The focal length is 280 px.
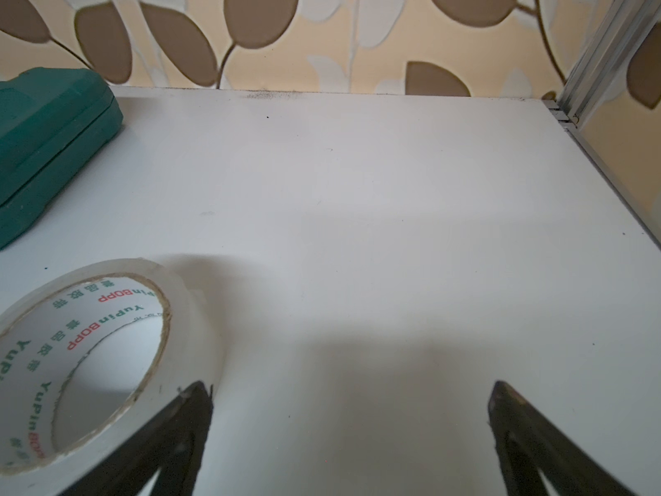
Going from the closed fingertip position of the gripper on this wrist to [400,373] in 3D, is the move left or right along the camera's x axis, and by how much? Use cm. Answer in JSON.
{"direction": "right", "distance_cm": 3.5}

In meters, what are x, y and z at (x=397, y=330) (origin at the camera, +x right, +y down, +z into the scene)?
(0.044, 0.049, 0.178)

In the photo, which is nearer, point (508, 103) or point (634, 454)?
point (634, 454)

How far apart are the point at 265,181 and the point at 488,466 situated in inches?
9.91

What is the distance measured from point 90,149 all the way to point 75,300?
19.9 cm

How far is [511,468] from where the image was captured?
0.080 meters

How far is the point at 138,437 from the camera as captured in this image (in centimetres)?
7.3

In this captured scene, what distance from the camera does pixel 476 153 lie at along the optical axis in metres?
0.290

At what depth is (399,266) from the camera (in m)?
0.206

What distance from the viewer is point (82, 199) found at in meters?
0.261

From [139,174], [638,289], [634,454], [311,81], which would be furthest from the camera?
[311,81]

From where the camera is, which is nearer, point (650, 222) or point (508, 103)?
point (650, 222)

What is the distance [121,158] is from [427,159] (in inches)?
12.42

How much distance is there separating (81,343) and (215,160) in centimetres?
18.4

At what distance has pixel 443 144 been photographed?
301 millimetres

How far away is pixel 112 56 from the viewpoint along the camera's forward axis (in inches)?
15.93

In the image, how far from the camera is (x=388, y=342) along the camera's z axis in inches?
6.83

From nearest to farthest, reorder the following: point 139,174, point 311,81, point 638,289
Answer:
point 638,289
point 139,174
point 311,81

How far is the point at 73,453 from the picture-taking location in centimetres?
10.8

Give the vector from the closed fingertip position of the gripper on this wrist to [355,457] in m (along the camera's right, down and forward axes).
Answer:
(0.006, 0.049, 0.045)

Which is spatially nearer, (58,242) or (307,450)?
(307,450)

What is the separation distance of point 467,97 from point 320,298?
344 mm

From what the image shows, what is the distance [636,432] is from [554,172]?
222 millimetres

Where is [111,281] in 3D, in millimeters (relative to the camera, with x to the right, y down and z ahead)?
(-116, 16, 156)

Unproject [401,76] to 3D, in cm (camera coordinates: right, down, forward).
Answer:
(10.1, -22.6, 38.2)

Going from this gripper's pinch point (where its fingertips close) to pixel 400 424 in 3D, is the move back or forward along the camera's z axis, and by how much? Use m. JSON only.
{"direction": "forward", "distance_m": 0.052}

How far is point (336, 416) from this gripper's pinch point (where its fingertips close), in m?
0.066
